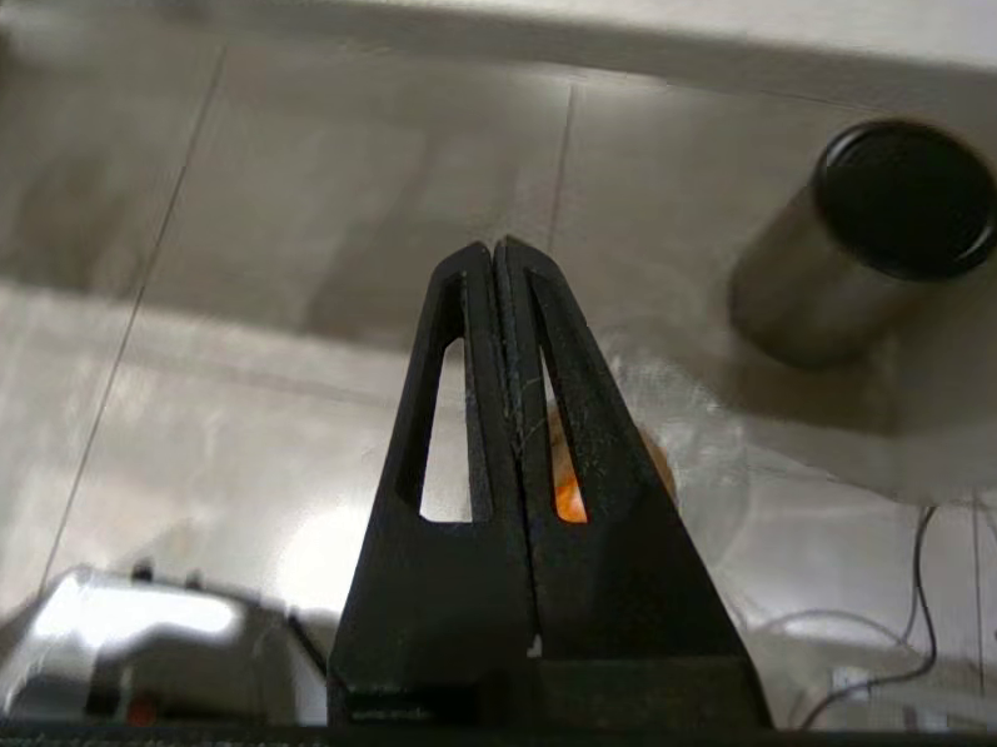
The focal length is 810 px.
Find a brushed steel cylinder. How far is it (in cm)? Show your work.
Pixel: (803, 308)
Edges: (733, 328), (976, 154)
Apparent size = √((976 - 733)² + (328 - 154)²) = 299 px
True size ≈ 37.0 cm
Depth = focal length · true size / apparent size = 810 · 37.0 / 299 = 100.2 cm
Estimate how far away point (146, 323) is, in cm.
122.1
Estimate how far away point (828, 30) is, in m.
0.342
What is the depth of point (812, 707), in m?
0.984
